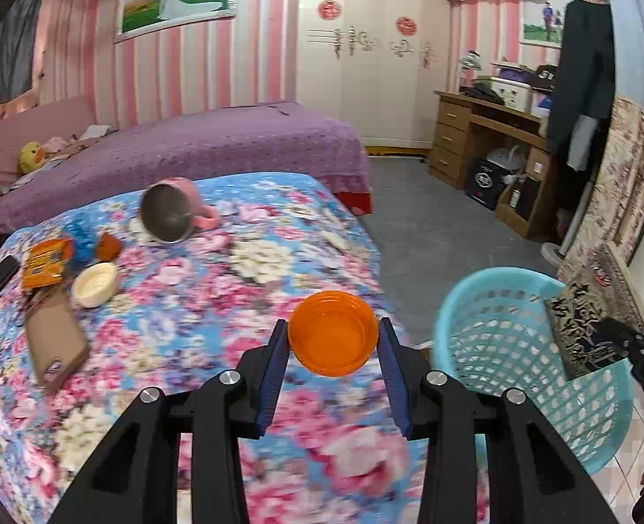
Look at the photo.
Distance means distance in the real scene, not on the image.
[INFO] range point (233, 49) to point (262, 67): 14.9 inches
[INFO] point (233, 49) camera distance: 79.6 inches
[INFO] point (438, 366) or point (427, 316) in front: point (438, 366)
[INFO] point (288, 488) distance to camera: 4.6 inches
